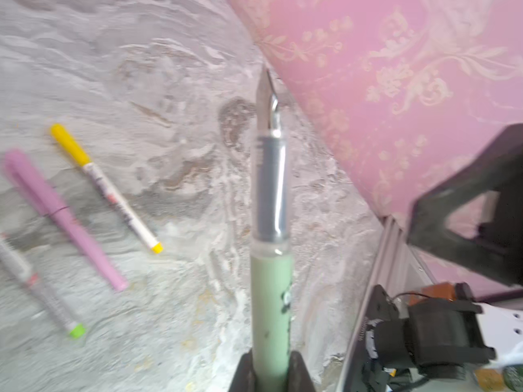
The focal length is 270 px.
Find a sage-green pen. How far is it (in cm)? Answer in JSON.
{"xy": [272, 251], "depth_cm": 7.2}
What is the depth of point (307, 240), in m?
0.429
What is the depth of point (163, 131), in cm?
33.3
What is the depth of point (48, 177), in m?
0.238
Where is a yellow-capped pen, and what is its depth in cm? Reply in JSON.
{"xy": [108, 190], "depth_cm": 25.6}
